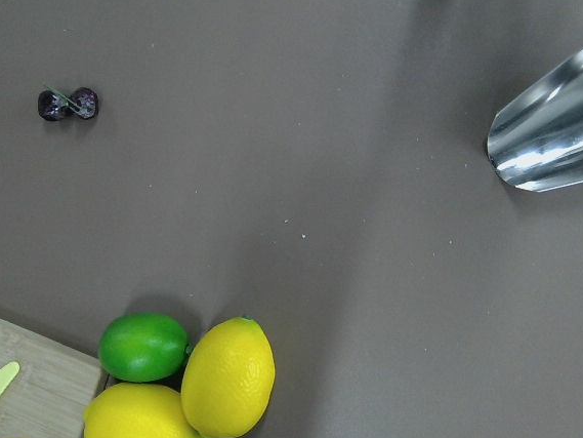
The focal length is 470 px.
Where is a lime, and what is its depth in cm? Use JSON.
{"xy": [143, 346], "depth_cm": 35.7}
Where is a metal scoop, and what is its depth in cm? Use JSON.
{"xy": [566, 132], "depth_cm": 35.8}
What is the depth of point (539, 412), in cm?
36.5
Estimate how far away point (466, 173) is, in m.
0.38
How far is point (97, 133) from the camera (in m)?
0.42
